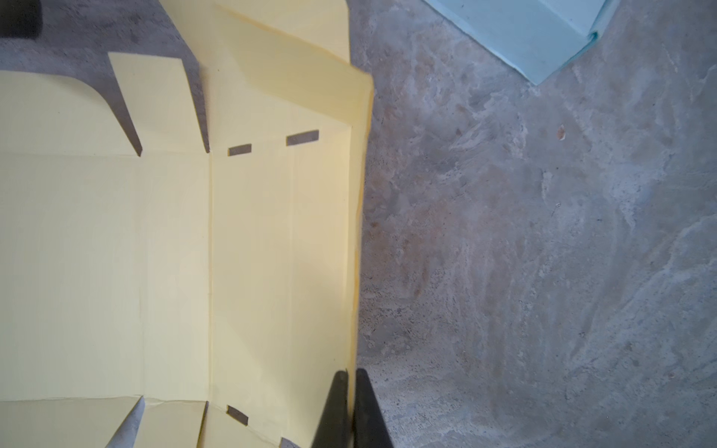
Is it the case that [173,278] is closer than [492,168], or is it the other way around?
[173,278]

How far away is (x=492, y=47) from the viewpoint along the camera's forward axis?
0.197 metres

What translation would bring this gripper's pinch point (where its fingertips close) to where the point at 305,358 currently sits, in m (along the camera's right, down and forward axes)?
(-0.017, 0.001, 0.022)

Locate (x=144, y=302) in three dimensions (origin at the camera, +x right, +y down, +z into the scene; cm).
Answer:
(-12.2, 3.5, 15.3)

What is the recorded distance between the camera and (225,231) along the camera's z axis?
14.5cm

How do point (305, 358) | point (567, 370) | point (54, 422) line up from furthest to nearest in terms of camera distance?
point (567, 370)
point (54, 422)
point (305, 358)

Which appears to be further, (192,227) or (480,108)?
(480,108)

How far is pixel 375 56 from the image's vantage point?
189mm

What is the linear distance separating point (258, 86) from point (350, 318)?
0.117m

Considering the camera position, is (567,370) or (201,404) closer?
(201,404)

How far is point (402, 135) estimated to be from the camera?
7.43 inches

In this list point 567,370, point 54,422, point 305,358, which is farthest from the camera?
point 567,370

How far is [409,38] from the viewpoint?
0.634 ft

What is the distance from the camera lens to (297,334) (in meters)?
0.120

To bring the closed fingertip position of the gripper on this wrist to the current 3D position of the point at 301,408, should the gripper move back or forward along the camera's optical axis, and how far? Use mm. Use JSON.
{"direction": "forward", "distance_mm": 25}

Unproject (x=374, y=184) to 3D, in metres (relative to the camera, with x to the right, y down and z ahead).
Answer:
(0.021, -0.038, 0.185)

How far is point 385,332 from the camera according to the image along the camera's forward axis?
7.08 inches

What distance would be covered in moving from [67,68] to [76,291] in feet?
0.446

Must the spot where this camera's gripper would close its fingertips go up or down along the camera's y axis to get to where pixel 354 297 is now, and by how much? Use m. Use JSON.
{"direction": "up", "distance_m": 0.030}

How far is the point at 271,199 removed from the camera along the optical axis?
128 millimetres

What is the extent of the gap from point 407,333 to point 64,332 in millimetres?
215

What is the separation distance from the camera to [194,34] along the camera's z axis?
13.3 cm

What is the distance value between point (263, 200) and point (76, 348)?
144 millimetres

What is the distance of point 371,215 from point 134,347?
169 mm

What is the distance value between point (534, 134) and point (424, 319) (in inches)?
6.47

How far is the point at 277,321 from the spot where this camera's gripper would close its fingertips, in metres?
0.048

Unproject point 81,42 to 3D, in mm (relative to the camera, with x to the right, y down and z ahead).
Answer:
(-173, -124, 167)
